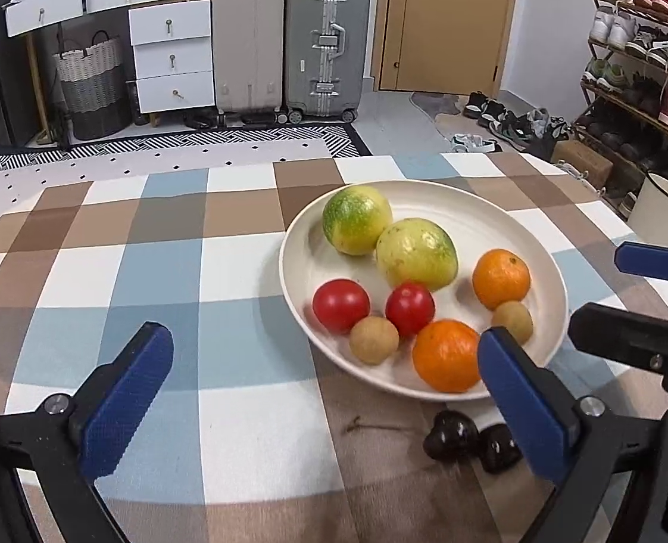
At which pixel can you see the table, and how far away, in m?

<127, 264>, 0.32 metres

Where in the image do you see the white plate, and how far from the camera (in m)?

<543, 264>, 0.32 metres

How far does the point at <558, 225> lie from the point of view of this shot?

Around 0.42 metres

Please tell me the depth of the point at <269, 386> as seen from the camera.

Around 0.25 metres

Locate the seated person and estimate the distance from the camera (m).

Not visible

